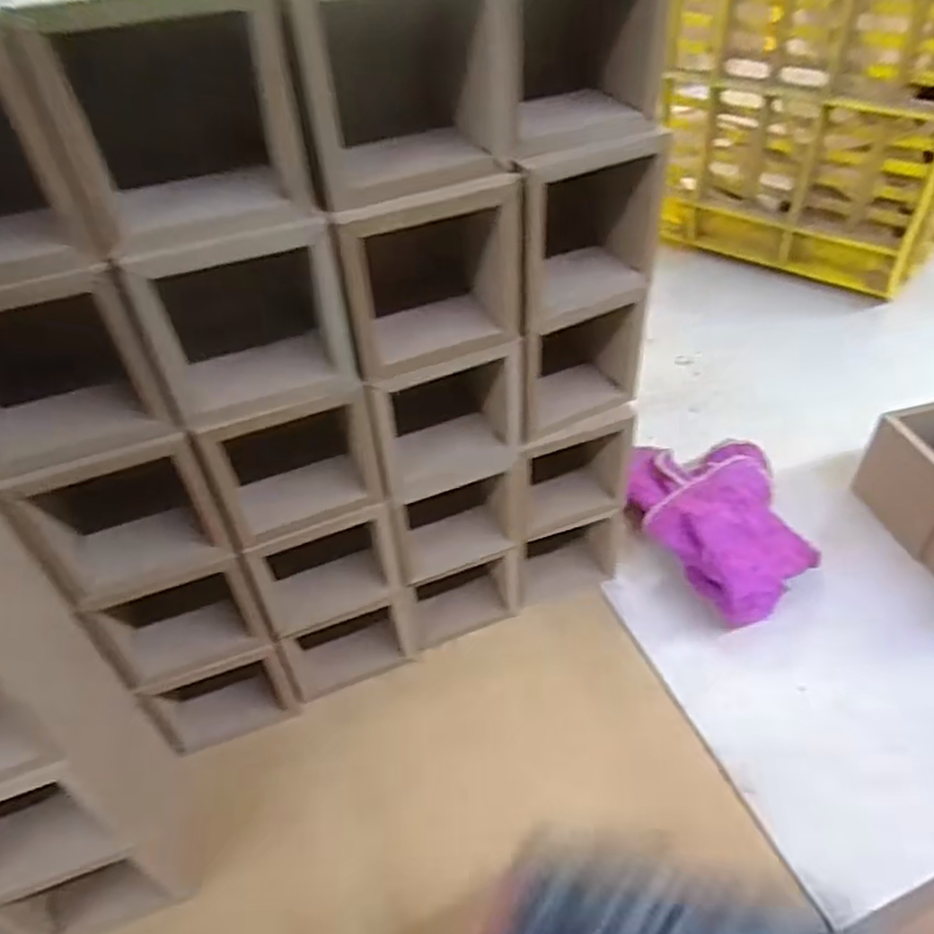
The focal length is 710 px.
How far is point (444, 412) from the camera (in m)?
0.284
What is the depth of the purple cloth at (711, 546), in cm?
40.8
